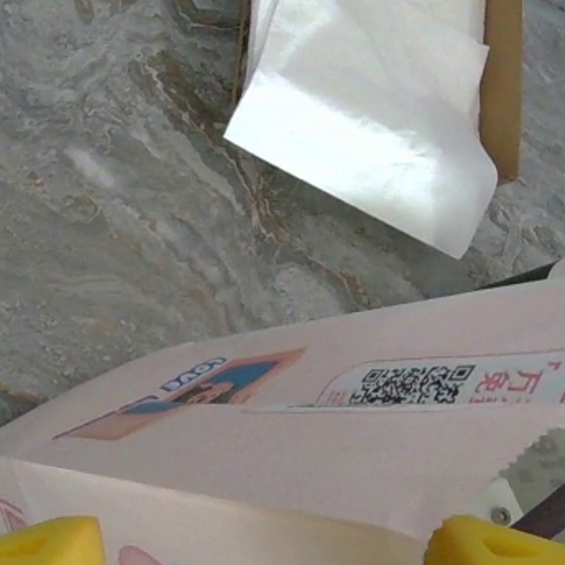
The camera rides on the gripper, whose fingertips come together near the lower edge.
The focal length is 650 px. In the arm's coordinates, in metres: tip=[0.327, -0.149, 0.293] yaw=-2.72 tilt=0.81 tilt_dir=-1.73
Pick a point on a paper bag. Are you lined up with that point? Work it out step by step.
Paper bag: pixel (270, 475)
Going straight down, the gripper lands at: (70, 496)
Error right in the picture: about 0.020 m
Error up in the picture: about 0.010 m
Picture right, in the arm's axes = (cos(yaw), sin(yaw)) = (cos(-2.72), sin(-2.72)) = (-0.912, -0.409)
Picture up, in the arm's axes = (-sin(yaw), cos(yaw)) = (0.409, -0.912)
Move = error right * picture right + error up * picture up = 0.020 * (-0.912, -0.409) + 0.010 * (0.409, -0.912) = (-0.014, -0.017) m
Target = tip + move = (0.327, -0.149) + (-0.014, -0.017) = (0.313, -0.166) m
Distance to move = sqrt((-0.014)^2 + (-0.017)^2) = 0.022 m
Lined up (within 0.02 m)? 0.022 >= 0.02, so no
